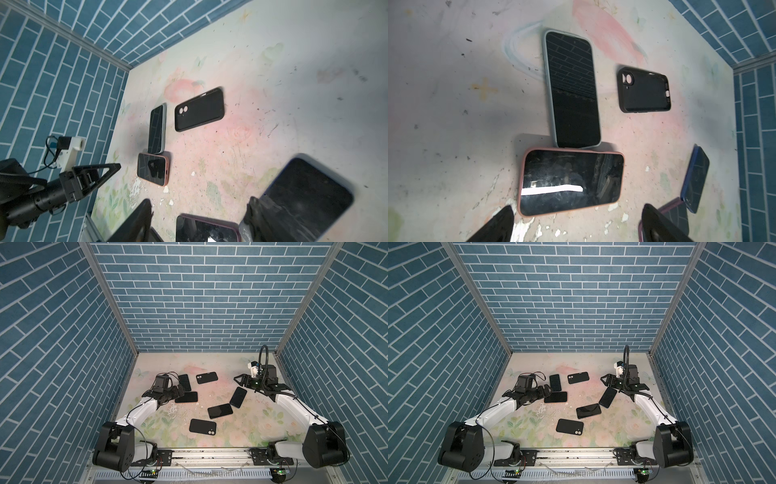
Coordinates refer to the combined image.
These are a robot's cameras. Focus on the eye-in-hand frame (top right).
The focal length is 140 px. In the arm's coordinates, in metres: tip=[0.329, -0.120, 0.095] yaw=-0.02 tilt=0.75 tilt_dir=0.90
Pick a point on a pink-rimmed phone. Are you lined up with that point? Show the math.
Pink-rimmed phone: at (571, 180)
Spot straight below the gripper: (544, 185)
Offset right in the image ≈ 0.034 m
Offset up in the image ≈ 0.002 m
Image right, in the arm's axes = (cos(yaw), sin(yaw)) = (cos(-0.02), sin(-0.02)) = (1.000, -0.020)
Image up, in the arm's axes = (-sin(yaw), cos(yaw)) = (0.020, 1.000)
Move = offset right × image right + offset up × image up = 0.034 × (1.000, -0.020) + 0.002 × (0.020, 1.000) = (0.034, 0.001) m
Goal = tip + move = (0.329, -0.120) + (0.034, 0.001) = (0.363, -0.119) m
Distance to move = √(0.034² + 0.001²) = 0.034 m
Lined up (within 0.02 m)? 0.034 ≥ 0.02, so no
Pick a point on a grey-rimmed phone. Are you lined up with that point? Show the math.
Grey-rimmed phone: at (572, 90)
Spot straight below the gripper: (544, 185)
Offset right in the image ≈ 0.036 m
Offset up in the image ≈ 0.113 m
Image right, in the arm's axes = (cos(yaw), sin(yaw)) = (cos(-0.02), sin(-0.02)) = (1.000, -0.020)
Image up, in the arm's axes = (-sin(yaw), cos(yaw)) = (0.020, 1.000)
Move = offset right × image right + offset up × image up = 0.036 × (1.000, -0.020) + 0.113 × (0.020, 1.000) = (0.038, 0.112) m
Goal = tip + move = (0.329, -0.120) + (0.038, 0.112) = (0.367, -0.008) m
Distance to move = √(0.038² + 0.112²) = 0.118 m
Lined up (within 0.02 m)? 0.118 ≥ 0.02, so no
